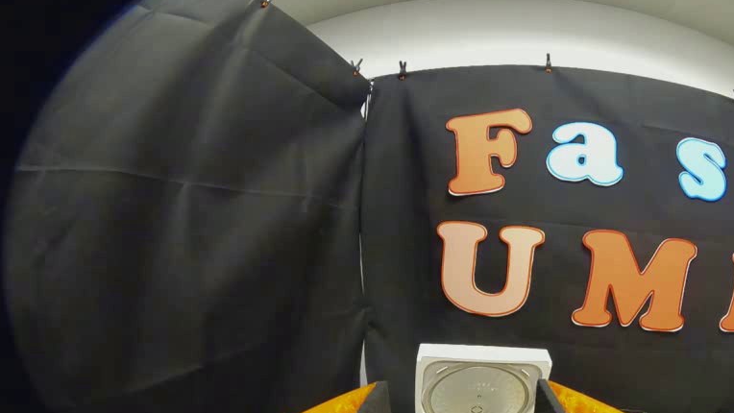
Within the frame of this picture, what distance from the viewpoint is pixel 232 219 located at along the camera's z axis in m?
0.653

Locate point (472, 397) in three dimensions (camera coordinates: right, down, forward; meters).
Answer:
(0.170, 0.389, 0.430)

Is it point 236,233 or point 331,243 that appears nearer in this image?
point 236,233

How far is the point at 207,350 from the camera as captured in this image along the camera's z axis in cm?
52.4

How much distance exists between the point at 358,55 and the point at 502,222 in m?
1.113

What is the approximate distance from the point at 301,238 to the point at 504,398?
0.669 meters

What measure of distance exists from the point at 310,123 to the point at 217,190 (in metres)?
0.397

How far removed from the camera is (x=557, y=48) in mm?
879

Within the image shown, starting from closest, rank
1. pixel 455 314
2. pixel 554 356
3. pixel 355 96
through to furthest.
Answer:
1. pixel 554 356
2. pixel 455 314
3. pixel 355 96

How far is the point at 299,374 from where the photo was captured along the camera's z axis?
73.7 cm

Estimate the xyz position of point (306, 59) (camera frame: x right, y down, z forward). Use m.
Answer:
(-0.227, -0.536, 0.875)

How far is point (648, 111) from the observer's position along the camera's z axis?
2.070ft

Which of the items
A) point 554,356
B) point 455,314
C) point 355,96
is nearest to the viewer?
point 554,356

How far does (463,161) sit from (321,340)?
77.3cm

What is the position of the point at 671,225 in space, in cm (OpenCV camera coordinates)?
(81.8, 1.0, 54.0)

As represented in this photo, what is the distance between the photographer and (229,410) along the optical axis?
51.3cm

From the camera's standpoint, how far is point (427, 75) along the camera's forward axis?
44.09 inches

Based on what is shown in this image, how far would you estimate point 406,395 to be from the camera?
3.064 ft

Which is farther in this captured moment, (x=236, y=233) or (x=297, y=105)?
(x=297, y=105)

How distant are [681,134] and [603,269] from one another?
58.2 cm

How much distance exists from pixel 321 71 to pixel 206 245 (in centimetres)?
69.8

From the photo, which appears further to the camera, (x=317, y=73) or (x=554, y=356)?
(x=317, y=73)

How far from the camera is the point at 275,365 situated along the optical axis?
2.223 ft
